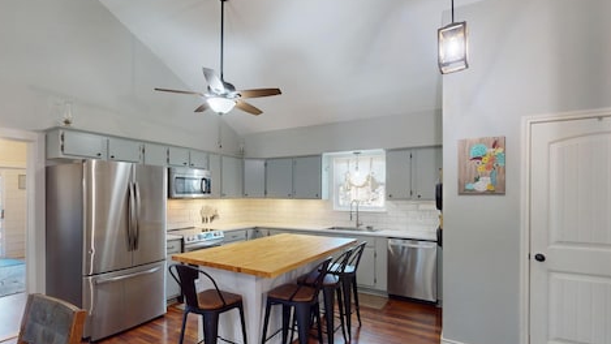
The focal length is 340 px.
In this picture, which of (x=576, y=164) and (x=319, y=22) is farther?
(x=319, y=22)

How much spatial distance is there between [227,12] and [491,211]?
3.32 meters

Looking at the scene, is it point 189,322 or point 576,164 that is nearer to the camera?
point 576,164

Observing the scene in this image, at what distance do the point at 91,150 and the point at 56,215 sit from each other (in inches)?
30.8

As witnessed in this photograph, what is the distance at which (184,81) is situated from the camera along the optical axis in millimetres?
4917

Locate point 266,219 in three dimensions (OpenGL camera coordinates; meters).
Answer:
(-0.75, -0.89, -6.11)

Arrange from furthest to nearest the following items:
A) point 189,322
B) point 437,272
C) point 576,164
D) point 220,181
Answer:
point 220,181 → point 437,272 → point 189,322 → point 576,164

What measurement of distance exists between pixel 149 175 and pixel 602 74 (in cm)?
409

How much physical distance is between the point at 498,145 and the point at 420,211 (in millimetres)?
2091

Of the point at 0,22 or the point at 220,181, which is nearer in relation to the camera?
the point at 0,22

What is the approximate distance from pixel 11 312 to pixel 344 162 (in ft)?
16.2

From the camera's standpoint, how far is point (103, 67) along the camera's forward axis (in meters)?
3.90

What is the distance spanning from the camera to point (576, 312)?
2.74 metres

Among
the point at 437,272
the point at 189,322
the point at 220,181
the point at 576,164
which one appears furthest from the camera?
the point at 220,181

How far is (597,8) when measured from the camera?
2763mm

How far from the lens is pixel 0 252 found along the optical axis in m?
6.50

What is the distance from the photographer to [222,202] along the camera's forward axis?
19.1ft

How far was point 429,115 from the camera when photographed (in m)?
4.61

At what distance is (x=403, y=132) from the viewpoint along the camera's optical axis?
4.77 meters

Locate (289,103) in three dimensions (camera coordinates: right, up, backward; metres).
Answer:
(-0.26, 1.01, -5.09)

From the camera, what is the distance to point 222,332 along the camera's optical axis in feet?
8.74

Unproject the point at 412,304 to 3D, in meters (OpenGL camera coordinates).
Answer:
(1.34, -1.69, -4.30)

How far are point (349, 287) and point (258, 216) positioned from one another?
10.4 ft
